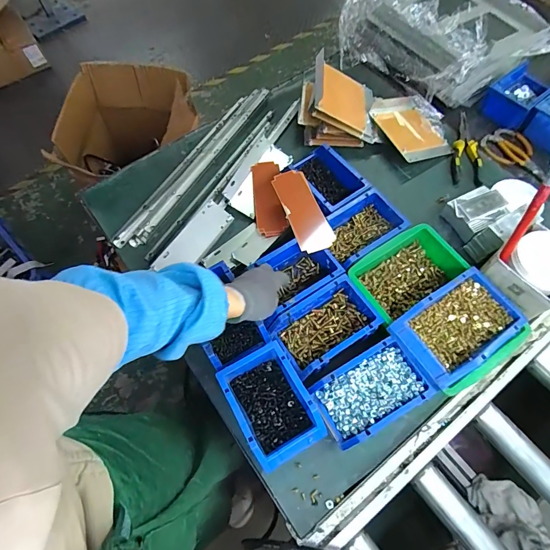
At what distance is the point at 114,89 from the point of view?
1.334 m

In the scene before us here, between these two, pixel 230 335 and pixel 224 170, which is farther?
pixel 224 170

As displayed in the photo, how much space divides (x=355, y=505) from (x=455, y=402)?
8.98 inches

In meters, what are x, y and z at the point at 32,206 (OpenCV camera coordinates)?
(-1.090, -0.309, 1.590)

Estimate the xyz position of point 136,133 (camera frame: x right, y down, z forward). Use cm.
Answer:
(-55.9, -56.9, 142.4)

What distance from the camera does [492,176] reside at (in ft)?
2.353

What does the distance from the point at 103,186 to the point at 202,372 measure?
46.1 centimetres

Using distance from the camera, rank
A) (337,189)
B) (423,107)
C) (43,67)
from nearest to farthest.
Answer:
(337,189)
(423,107)
(43,67)

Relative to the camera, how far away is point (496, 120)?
80.7 cm

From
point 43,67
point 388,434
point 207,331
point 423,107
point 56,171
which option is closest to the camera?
point 207,331

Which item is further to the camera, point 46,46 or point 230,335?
point 46,46

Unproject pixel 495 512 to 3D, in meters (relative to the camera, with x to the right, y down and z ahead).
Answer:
(0.428, 0.462, 0.685)

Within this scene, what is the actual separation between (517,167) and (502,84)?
8.20 inches

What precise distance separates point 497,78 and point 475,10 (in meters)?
0.172

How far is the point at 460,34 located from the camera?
0.729m

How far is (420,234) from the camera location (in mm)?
641

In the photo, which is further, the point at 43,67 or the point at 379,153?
the point at 43,67

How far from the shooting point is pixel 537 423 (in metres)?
1.026

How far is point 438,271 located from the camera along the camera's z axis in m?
0.629

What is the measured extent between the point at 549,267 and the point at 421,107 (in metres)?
0.457

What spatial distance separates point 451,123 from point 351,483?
2.492 feet

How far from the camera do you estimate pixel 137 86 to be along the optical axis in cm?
134.5

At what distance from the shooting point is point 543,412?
1018 millimetres
